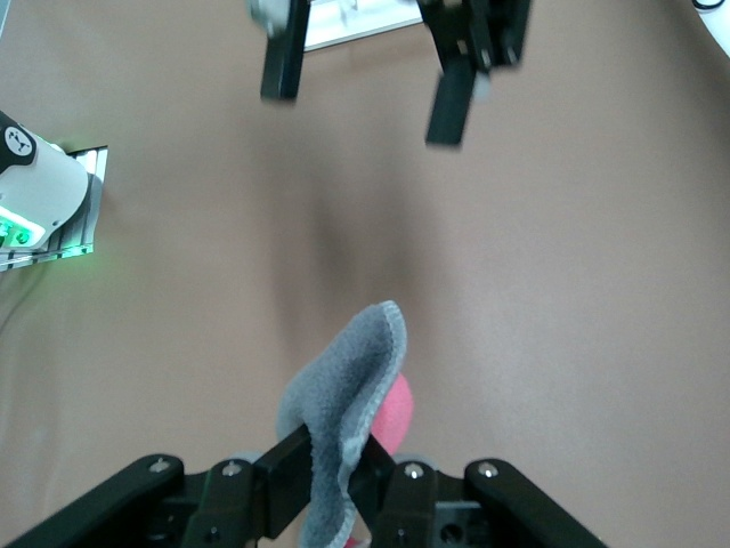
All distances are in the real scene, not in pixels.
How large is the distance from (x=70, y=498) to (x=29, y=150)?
44.2 centimetres

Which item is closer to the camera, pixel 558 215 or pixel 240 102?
pixel 558 215

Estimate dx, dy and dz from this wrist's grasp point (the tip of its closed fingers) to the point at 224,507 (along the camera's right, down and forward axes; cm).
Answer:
(-2.1, -0.9, -6.8)

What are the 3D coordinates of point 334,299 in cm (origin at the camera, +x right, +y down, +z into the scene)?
(-4.1, 3.0, 55.1)

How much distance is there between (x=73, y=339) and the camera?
58.5 cm

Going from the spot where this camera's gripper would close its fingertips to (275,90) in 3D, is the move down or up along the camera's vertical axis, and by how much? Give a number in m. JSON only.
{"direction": "up", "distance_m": 0.199}

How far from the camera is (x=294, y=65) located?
33.0 centimetres

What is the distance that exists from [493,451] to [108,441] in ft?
1.46

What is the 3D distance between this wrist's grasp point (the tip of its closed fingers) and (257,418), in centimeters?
37.9

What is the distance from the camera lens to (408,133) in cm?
63.1

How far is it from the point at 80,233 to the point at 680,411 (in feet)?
2.63

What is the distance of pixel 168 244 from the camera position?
0.62m

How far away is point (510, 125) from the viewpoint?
0.61m

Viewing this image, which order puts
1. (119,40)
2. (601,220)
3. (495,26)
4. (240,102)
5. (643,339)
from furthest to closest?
(119,40) → (240,102) → (601,220) → (643,339) → (495,26)

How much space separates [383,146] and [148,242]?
0.36 m

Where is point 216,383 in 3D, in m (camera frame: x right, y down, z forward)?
(-0.183, 0.130, 0.532)

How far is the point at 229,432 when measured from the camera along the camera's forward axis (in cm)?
50.7

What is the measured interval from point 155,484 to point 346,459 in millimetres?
49

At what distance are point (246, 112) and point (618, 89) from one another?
546 mm

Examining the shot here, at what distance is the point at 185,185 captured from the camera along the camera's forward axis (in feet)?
2.16

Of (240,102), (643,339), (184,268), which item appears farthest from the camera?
(240,102)

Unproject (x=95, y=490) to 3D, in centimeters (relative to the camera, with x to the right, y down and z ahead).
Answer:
(-6.0, 4.7, 9.6)

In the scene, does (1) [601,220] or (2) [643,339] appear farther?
(1) [601,220]

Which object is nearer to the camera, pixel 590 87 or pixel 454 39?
pixel 454 39

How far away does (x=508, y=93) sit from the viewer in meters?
0.63

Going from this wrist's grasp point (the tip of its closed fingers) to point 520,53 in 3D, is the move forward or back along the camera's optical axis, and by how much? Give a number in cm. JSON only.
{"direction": "forward", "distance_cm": 13.8}

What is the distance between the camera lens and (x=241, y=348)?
0.54 metres
